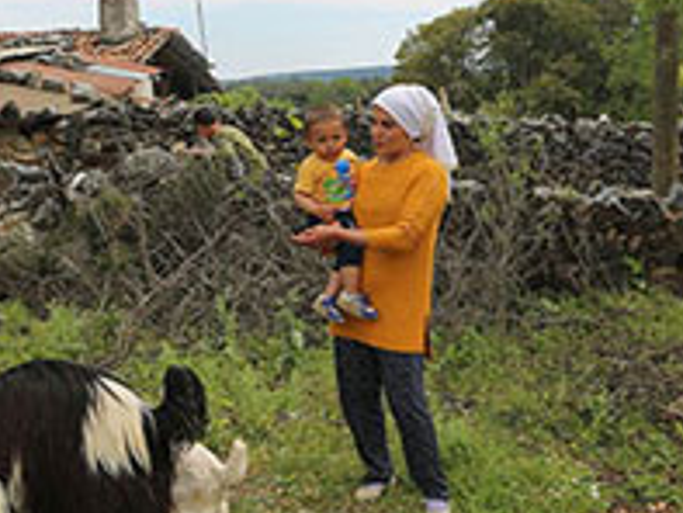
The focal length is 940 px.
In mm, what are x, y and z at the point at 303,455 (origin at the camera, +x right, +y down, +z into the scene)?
(-218, 1052, 4991)

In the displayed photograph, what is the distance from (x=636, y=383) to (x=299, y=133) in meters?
5.22

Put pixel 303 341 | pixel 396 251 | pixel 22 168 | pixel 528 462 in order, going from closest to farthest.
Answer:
pixel 396 251, pixel 528 462, pixel 303 341, pixel 22 168

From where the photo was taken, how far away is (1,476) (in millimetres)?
2877

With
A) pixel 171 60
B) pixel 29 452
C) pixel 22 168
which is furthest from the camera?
pixel 171 60

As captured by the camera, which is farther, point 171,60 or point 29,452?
point 171,60

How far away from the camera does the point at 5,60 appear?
13.8 m

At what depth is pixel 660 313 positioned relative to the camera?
27.9ft

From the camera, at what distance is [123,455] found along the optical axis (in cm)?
288

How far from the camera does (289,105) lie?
1123 centimetres

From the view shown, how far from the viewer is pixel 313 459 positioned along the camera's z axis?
4957 mm

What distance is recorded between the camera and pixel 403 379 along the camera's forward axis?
4223mm

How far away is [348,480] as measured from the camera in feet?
15.5

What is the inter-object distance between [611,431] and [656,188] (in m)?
6.45

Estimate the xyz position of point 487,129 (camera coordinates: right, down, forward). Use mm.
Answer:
(1483, -1324, 10036)

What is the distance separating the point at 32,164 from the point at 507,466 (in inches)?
284

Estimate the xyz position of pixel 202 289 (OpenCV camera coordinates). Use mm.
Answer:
(-1109, 259, 7333)

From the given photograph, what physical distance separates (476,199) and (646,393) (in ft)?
9.82

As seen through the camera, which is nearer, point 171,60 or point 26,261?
point 26,261

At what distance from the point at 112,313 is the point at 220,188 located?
5.52 ft

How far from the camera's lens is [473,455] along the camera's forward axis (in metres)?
5.05

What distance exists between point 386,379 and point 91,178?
5.25m

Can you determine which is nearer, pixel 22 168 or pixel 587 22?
pixel 22 168
